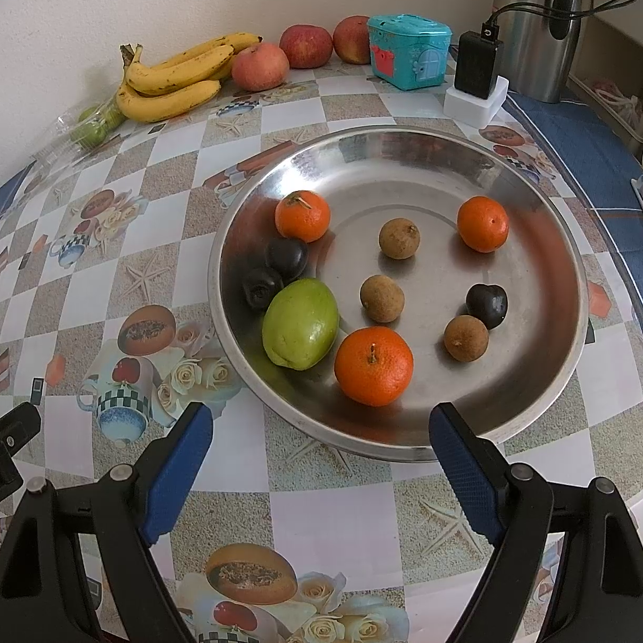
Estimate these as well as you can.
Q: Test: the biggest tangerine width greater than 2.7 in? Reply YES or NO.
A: NO
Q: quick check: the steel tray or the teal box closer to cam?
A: the steel tray
